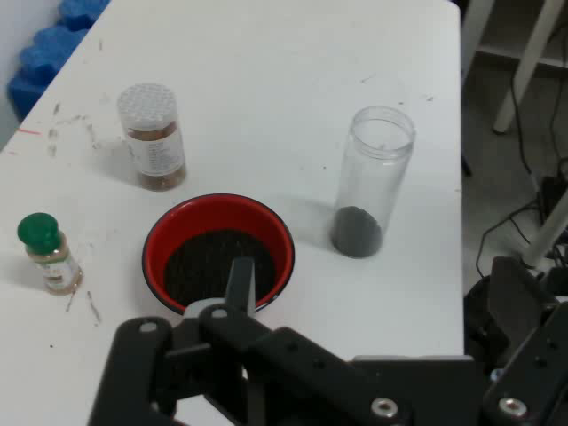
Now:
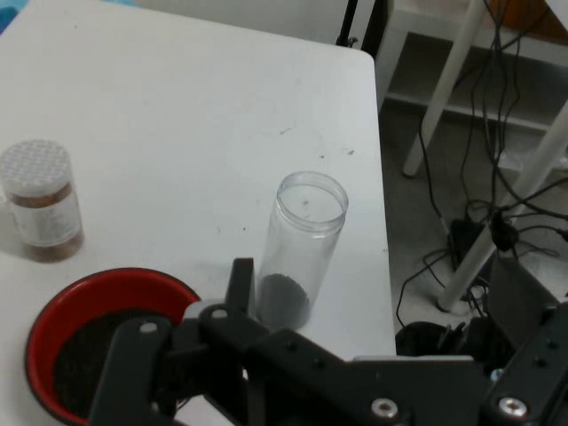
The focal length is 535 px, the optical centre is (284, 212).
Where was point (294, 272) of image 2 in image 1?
[365, 198]
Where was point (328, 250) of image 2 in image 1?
[397, 178]
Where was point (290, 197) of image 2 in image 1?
[362, 129]
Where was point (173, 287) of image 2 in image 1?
[260, 211]
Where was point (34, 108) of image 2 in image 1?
[143, 61]
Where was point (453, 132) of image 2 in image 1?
[550, 87]
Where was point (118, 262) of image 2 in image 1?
[214, 193]
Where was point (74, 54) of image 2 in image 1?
[177, 13]
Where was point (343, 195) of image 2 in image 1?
[411, 127]
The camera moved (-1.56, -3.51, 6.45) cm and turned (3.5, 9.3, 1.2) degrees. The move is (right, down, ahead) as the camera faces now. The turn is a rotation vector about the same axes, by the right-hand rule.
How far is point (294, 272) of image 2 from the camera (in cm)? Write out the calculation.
Same point in image 1: (365, 198)
Lens distortion: small
With the camera's turn undone = (365, 198) rotated by (-3.5, -9.3, -1.2) degrees = (278, 230)
Parallax in y = 230 - 272 = -42 px
Pixels from centre = 230 - 212 = 18 px
Depth = (focal length * move down - pixels from centre * move ahead) / parallax = (535 * (-3.51) - 18 * 6.45) / (-42) = (-1877.85 - 116.1) / (-42) = -1993.95 / (-42) = 47.5 cm
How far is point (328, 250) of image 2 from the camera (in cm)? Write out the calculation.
Same point in image 1: (397, 178)
Lens distortion: small
With the camera's turn undone = (397, 178) rotated by (-3.5, -9.3, -1.2) degrees = (308, 210)
Parallax in y = 210 - 250 = -40 px
Pixels from centre = 210 - 212 = -2 px
Depth = (focal length * move down - pixels from centre * move ahead) / parallax = (535 * (-3.51) - (-2) * 6.45) / (-40) = (-1877.85 - (-12.9)) / (-40) = -1864.95 / (-40) = 46.6 cm
